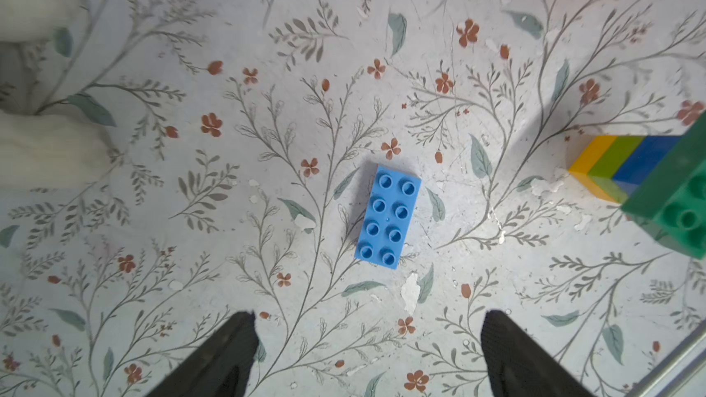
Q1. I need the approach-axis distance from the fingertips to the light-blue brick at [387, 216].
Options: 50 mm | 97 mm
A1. 97 mm

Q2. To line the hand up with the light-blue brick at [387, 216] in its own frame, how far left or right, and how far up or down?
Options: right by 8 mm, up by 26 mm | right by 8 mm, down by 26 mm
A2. right by 8 mm, down by 26 mm

